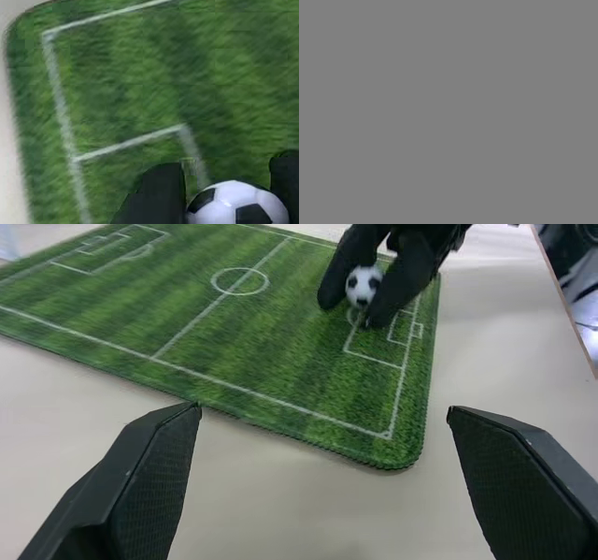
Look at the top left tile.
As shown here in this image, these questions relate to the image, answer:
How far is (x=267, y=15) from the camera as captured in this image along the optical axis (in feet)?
0.474

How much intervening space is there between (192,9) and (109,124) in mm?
50

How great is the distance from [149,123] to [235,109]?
0.081 ft

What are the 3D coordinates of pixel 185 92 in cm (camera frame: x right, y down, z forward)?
(1.1, -0.6, 13.2)

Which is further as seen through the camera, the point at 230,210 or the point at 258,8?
the point at 258,8

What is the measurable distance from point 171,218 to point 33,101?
82 mm

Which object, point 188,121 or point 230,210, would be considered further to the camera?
point 188,121

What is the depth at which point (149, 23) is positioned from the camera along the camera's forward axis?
151mm

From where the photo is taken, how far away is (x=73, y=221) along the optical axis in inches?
4.54

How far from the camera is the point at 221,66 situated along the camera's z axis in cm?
13.6

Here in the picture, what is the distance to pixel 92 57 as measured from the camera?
0.146 meters

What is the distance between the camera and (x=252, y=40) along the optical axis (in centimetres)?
14.0

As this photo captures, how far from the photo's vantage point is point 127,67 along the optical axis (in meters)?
0.142

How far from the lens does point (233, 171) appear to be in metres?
0.115

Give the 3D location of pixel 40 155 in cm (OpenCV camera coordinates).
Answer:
(-3.0, 1.2, 13.0)

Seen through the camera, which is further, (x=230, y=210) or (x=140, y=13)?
(x=140, y=13)

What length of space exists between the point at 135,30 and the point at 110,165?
50 millimetres

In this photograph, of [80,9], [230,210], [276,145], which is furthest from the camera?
[80,9]

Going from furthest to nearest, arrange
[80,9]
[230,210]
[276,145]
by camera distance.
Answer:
1. [80,9]
2. [276,145]
3. [230,210]

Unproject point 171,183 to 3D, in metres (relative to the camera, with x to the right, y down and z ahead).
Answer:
(0.004, 0.014, 0.084)

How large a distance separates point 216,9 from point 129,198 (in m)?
0.088

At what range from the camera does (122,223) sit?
2.87 inches

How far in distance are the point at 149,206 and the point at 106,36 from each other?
85 millimetres
